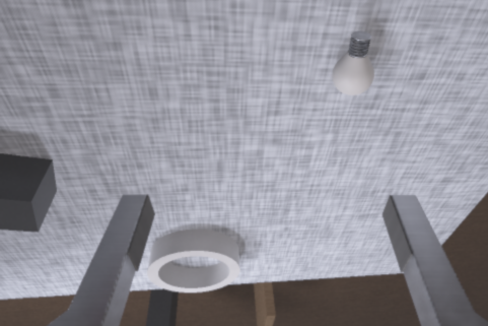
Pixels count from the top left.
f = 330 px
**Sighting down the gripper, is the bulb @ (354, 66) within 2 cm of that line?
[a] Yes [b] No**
[b]

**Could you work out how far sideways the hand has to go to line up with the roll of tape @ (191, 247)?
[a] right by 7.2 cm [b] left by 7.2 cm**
[b]

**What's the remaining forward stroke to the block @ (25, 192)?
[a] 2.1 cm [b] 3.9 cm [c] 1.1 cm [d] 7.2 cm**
[d]

